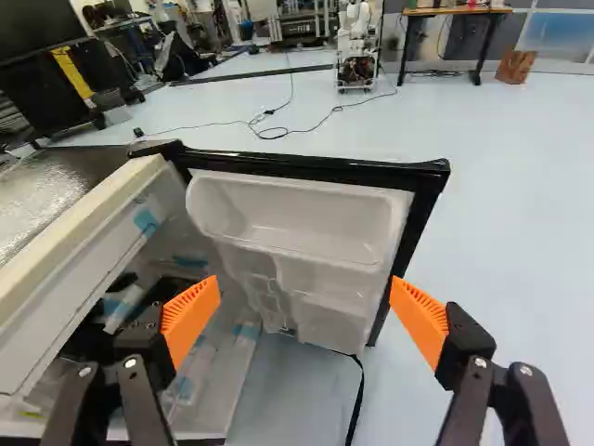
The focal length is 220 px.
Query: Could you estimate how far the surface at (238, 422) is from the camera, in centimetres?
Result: It's 74.4 cm away.
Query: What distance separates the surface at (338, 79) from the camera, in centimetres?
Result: The surface at (338, 79) sits about 283.9 cm away.
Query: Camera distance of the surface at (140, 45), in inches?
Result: It's 171.1 in away.
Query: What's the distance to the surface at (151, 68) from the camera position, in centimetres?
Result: The camera is 452.0 cm from the surface at (151, 68).
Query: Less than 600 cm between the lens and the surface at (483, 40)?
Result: yes
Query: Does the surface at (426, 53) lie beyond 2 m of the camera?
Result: yes
